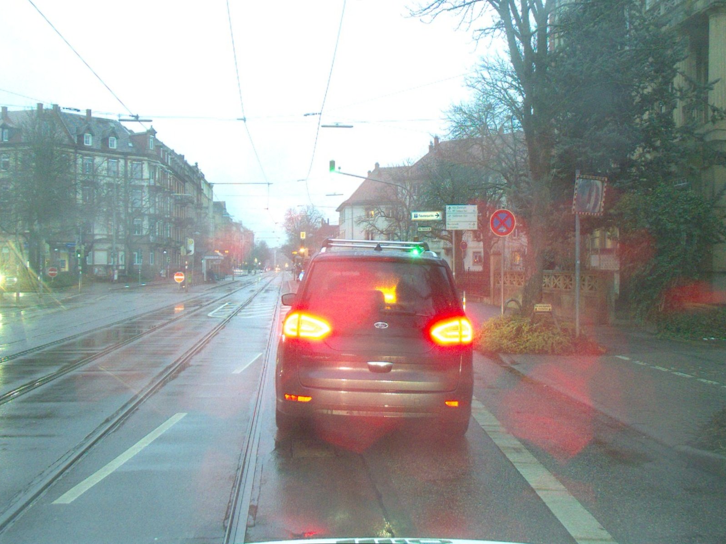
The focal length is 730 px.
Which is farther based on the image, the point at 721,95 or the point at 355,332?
the point at 721,95

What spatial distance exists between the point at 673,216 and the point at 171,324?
117 ft

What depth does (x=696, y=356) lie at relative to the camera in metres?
12.7

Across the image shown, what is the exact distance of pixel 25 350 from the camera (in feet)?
45.8

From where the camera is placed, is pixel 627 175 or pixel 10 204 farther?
pixel 10 204

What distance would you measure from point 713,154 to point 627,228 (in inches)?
199

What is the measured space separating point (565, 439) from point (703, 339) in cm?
970

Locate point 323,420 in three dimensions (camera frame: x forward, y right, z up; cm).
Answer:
(610, -33, -117)

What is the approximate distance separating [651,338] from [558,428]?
9.46m

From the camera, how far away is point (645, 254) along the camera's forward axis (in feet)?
54.4

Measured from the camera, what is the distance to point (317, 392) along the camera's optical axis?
6126mm

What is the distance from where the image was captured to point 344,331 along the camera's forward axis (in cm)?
615

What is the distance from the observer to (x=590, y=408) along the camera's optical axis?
8.91 m

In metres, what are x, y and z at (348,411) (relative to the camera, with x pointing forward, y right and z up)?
(6.07, -0.12, -1.10)

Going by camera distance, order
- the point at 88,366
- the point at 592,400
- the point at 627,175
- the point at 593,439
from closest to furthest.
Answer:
the point at 593,439
the point at 592,400
the point at 88,366
the point at 627,175

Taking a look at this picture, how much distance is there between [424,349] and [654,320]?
484 inches

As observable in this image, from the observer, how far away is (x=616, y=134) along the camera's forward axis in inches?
799

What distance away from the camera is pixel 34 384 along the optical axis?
983 centimetres

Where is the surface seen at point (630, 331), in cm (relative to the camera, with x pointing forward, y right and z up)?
(1766, 643, -137)

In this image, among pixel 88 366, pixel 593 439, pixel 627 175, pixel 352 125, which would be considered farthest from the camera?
pixel 352 125

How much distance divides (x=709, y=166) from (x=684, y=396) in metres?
15.0

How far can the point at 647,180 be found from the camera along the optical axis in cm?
2034
